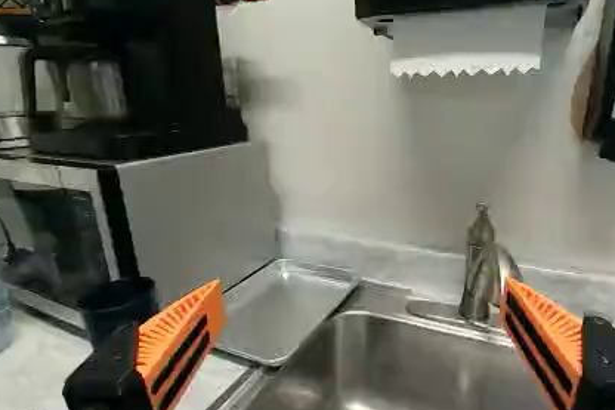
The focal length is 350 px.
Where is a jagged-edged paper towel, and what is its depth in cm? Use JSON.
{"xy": [498, 39], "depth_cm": 46.0}
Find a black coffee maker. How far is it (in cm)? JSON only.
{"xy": [124, 61], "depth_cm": 60.7}
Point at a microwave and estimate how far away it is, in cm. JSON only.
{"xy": [187, 219], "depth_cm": 61.9}
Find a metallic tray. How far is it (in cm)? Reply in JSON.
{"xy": [281, 304], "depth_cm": 73.9}
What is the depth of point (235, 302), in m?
0.737
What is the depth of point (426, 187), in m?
0.754
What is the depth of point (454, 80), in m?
0.673
